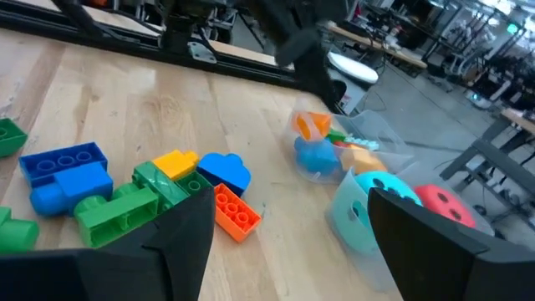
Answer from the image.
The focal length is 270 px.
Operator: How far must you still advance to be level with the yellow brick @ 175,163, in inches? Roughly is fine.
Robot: 7 inches
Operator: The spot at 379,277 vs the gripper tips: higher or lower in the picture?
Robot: lower
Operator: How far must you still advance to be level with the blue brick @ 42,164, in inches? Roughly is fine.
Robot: 5 inches
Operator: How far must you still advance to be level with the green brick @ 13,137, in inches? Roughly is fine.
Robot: 6 inches
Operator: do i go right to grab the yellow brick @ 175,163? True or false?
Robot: false
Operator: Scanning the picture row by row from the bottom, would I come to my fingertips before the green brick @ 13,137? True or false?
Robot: true
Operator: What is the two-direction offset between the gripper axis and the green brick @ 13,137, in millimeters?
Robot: left 258 millimeters and down 22 millimeters
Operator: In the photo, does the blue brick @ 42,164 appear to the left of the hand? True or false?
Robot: true
